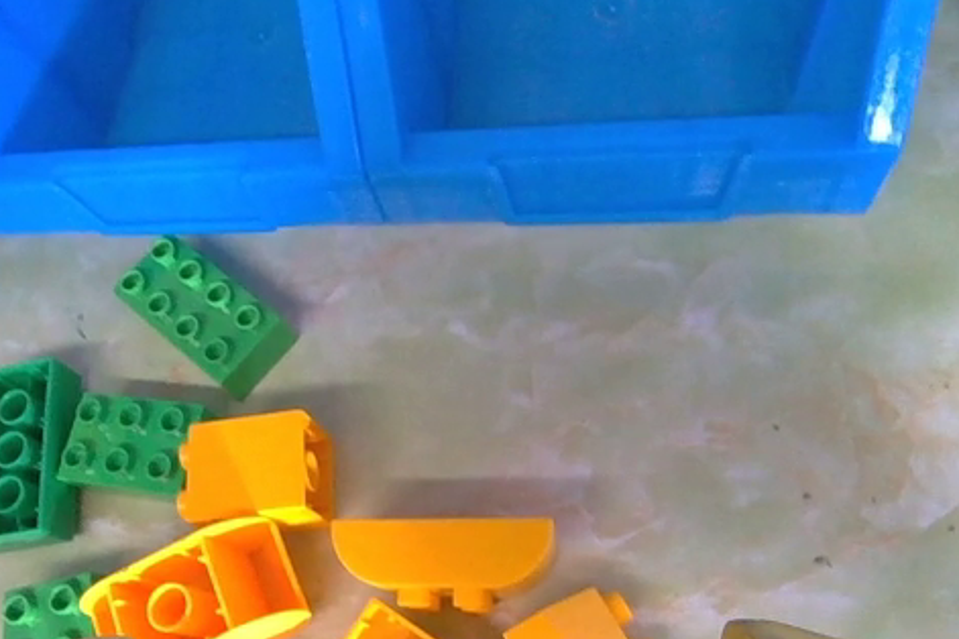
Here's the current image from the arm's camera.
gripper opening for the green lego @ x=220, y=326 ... 3.1 cm.
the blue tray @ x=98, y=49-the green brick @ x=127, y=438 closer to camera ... The green brick.
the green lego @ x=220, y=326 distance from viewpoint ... 27.9 cm.
